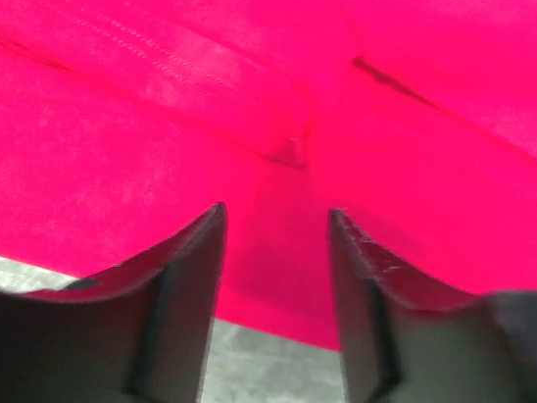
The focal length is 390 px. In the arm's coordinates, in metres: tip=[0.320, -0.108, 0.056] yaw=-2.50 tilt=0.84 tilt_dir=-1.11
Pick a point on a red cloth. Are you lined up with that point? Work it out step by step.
Red cloth: pixel (170, 74)
Going straight down, the gripper lands at: (263, 201)
Error right in the picture ≈ -0.043 m
Error up in the picture ≈ 0.060 m
Picture right, in the arm's axes = (cos(yaw), sin(yaw)) = (cos(-2.50), sin(-2.50)) = (-0.801, -0.598)
Picture up, in the arm's axes = (-sin(yaw), cos(yaw)) = (0.598, -0.801)
Move = error right * picture right + error up * picture up = -0.043 * (-0.801, -0.598) + 0.060 * (0.598, -0.801) = (0.070, -0.022) m
Target = tip + move = (0.320, -0.108) + (0.070, -0.022) = (0.390, -0.130) m
Distance to move = sqrt(0.070^2 + (-0.022)^2) = 0.073 m
Lined up (within 0.02 m)? 0.073 >= 0.02, so no
